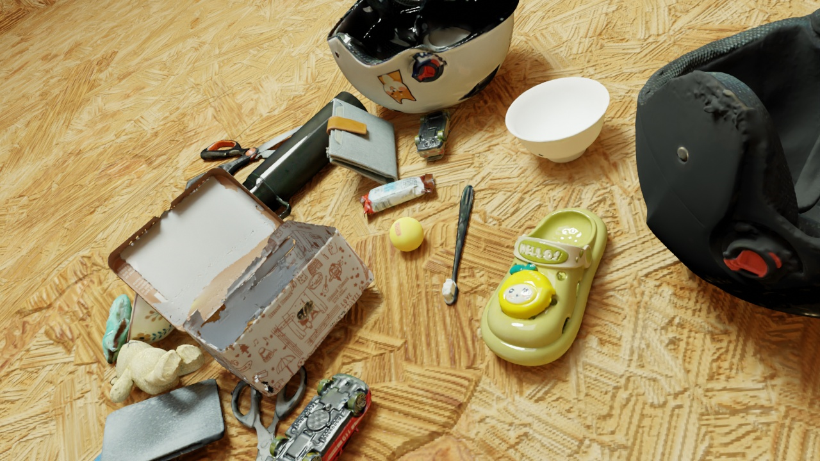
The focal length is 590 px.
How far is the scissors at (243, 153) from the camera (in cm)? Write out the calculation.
Edges: (186, 186), (300, 127)
True size across the view ≈ 21.7 cm
Apparent size = √((300 − 186)² + (186 − 127)²) = 128 px
Depth = focal length × true size ÷ apparent size = 590 × 21.7 ÷ 128 = 100.0 cm
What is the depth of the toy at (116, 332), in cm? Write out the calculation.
Edges: (126, 294), (108, 363)
True size across the view ≈ 9.2 cm
Apparent size = √((126 − 108)² + (363 − 294)²) = 71 px
Depth = focal length × true size ÷ apparent size = 590 × 9.2 ÷ 71 = 76.5 cm
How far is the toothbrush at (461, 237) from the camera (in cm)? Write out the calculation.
Edges: (467, 185), (448, 305)
True size across the view ≈ 13.8 cm
Apparent size = √((467 − 448)² + (305 − 185)²) = 121 px
Depth = focal length × true size ÷ apparent size = 590 × 13.8 ÷ 121 = 67.3 cm
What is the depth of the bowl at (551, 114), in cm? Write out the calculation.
Edges: (505, 119), (603, 119)
True size across the view ≈ 11.7 cm
Apparent size = 603 − 505 = 98 px
Depth = focal length × true size ÷ apparent size = 590 × 11.7 ÷ 98 = 70.4 cm
